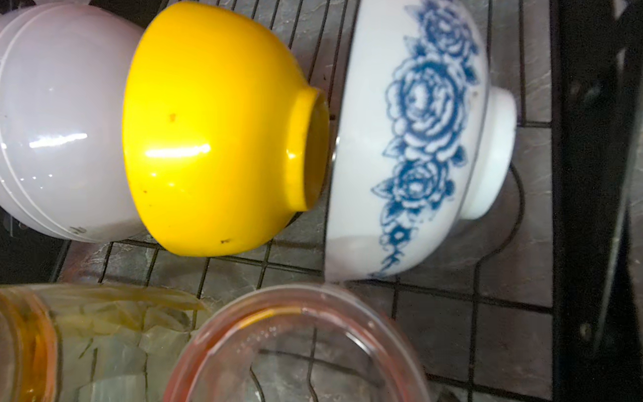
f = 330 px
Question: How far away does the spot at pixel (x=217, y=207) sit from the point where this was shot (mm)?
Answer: 126 millimeters

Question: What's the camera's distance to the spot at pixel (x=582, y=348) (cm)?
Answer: 12.1 centimeters

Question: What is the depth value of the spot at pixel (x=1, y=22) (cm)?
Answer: 13.7 centimeters

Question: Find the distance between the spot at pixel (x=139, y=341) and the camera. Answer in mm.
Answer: 117 millimeters

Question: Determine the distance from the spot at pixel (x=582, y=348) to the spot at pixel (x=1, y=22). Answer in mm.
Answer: 257 millimeters

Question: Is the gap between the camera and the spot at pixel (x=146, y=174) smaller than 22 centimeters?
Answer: yes

